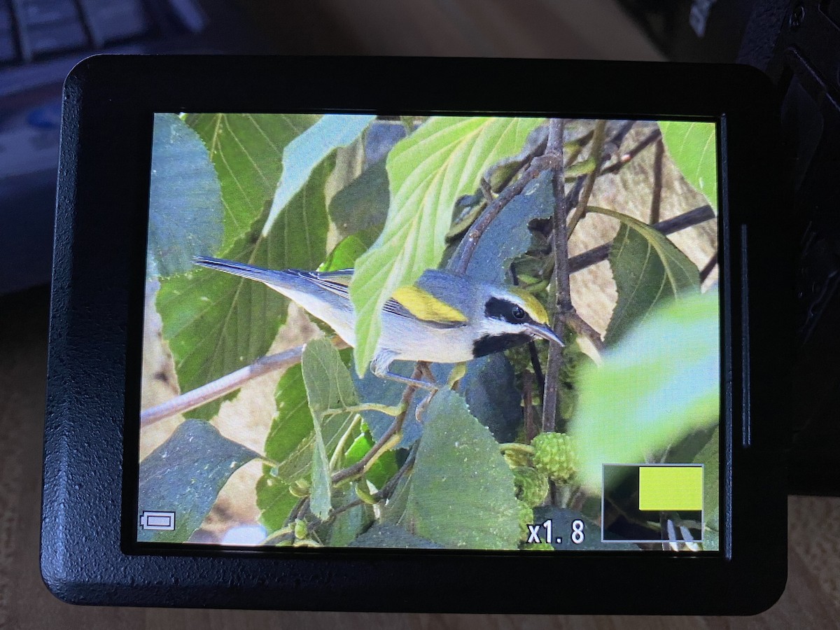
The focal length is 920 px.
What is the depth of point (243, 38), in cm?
12.8
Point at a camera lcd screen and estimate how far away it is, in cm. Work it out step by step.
Pixel: (430, 335)
Opposite edges: (144, 331), (719, 335)
Apparent span = sqrt((719 - 144)^2 + (335 - 331)^2) = 575 px
True span ≈ 6.2 cm
Distance = focal length * true span / apparent span = 920 * 6.2 / 575 = 9.9 cm
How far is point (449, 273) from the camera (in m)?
0.100
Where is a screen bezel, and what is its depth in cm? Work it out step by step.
Pixel: (390, 571)
Opposite edges: (52, 329), (782, 365)
Apparent span = sqrt((782 - 52)^2 + (365 - 329)^2) = 731 px
True span ≈ 7.9 cm
Distance = focal length * true span / apparent span = 920 * 7.9 / 731 = 9.9 cm
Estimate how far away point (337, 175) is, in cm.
10.0
